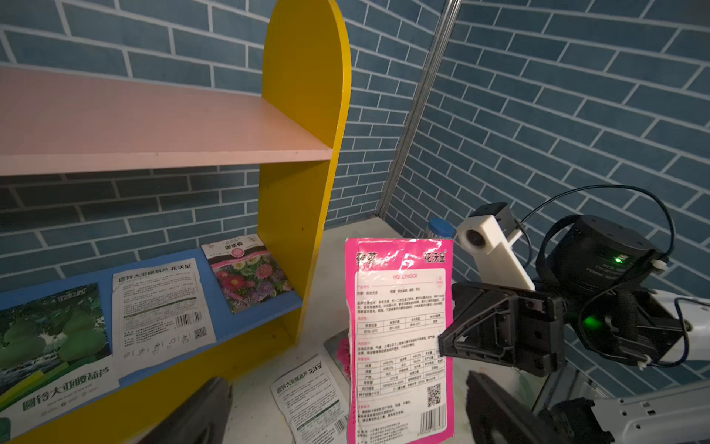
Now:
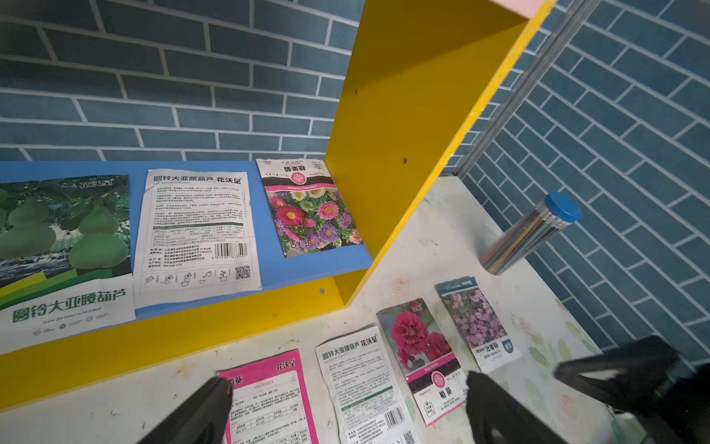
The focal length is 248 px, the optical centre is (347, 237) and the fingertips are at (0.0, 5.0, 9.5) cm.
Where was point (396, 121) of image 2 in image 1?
[292, 205]
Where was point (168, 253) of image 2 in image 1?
[139, 333]
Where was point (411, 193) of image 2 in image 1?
[310, 249]
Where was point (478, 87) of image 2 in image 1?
[322, 188]
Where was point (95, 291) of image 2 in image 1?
[85, 373]
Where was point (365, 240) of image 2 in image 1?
[294, 286]
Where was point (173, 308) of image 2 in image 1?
[149, 371]
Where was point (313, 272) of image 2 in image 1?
[256, 319]
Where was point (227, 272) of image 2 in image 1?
[188, 336]
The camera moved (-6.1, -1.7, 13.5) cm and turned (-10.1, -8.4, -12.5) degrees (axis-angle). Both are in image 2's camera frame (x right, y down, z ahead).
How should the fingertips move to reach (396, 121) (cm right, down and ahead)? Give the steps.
In image 1: (292, 205)
Lens distortion: small
Corrected for the turn = (292, 205) rotated by (10.1, 8.4, 12.5) degrees = (341, 153)
Shift in x = 341 − 396 = -55 px
Pixels from centre = 341 − 347 = -6 px
Depth = (focal length × move right − pixels from centre × move ahead) ÷ shift = (248 × (-6.1) − (-6) × 13.5) ÷ (-55) = (-1512.8 − (-81)) ÷ (-55) = -1431.8 ÷ (-55) = 26.0 cm
Right of the camera ≈ 5.2 cm
Down from the camera ≈ -11.4 cm
From the fingertips = (right, down, depth) − fingertips = (5.2, -11.4, 26.0) − (0.0, 5.0, 9.5) = (5.2, -16.4, 16.5) cm
Between the fingers? no
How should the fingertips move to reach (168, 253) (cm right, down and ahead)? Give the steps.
In image 1: (139, 333)
Lens distortion: small, but non-square pixels can throw off triangulation
Estimated depth ≈ 25.5 cm
Right of the camera ≈ -18.3 cm
Down from the camera ≈ 1.5 cm
From the fingertips = (right, down, depth) − fingertips = (-18.3, 1.5, 25.5) − (0.0, 5.0, 9.5) = (-18.3, -3.5, 16.0) cm
Between the fingers? no
